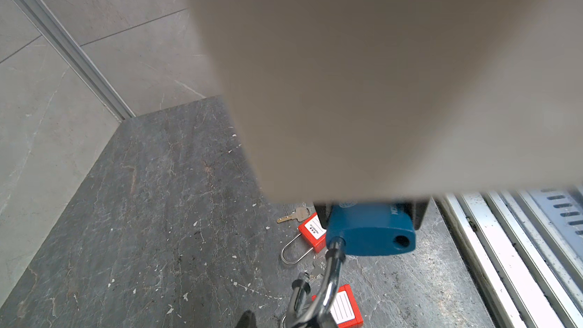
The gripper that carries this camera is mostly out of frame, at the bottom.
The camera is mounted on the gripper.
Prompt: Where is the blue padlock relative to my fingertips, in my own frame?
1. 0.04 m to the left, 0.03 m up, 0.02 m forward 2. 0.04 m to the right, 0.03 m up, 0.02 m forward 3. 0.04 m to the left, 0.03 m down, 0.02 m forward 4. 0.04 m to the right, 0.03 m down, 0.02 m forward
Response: 2

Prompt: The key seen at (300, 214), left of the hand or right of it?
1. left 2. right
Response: 2

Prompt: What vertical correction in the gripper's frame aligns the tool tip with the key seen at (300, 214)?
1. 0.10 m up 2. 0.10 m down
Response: 2

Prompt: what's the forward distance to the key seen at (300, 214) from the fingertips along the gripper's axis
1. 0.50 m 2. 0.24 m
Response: 2

